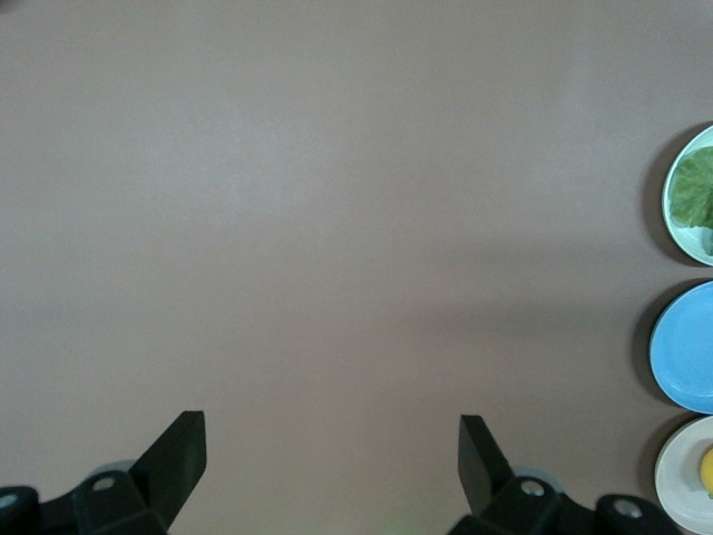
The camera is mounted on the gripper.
How far away from the viewer does the point at 420,495 sit? Measure in mm.
Answer:
674 millimeters
Camera distance of the point at 315,461? Measure in mm.
Answer:
670 millimeters
Looking at this photo, what's the depth of the point at 291,33? Measure in mm.
Answer:
575 millimeters
Camera distance of the point at 534,180? Measure in mm.
Answer:
597 millimeters
Depth of the point at 271,64 from the viewer? Measure in mm.
Answer:
582 millimeters
What's the range from the camera to the point at 526,258? Measure in mm.
Answer:
614 millimeters
